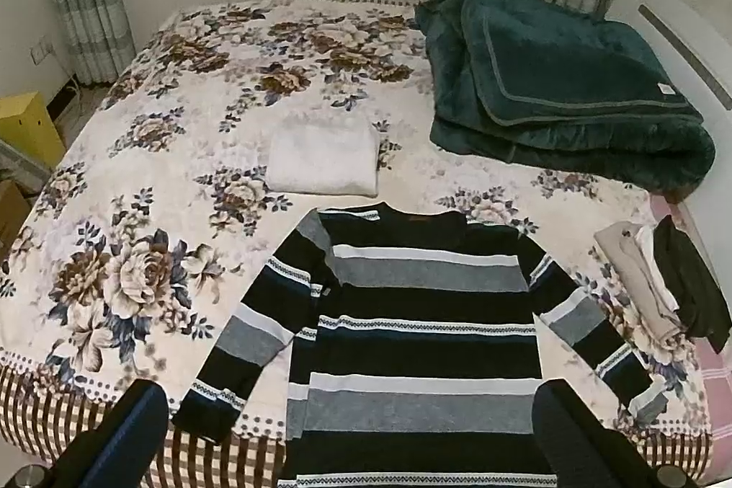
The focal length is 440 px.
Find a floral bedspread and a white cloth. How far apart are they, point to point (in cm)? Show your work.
Floral bedspread: pixel (155, 223), depth ≈ 88.3 cm
White cloth: pixel (315, 155), depth ≈ 93.7 cm
Gap across the image ≈ 37.5 cm
Depth gap = 93.7 − 88.3 = 5.4 cm
Straight-line distance = √(gap across the image² + depth gap²) = √(37.5² + 5.4²) = 37.9 cm
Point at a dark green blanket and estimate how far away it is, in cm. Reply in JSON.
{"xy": [539, 83], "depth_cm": 88.5}
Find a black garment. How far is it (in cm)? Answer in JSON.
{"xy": [703, 311], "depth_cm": 76.0}
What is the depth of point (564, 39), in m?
0.966
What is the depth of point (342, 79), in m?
1.194
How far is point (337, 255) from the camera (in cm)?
84.7
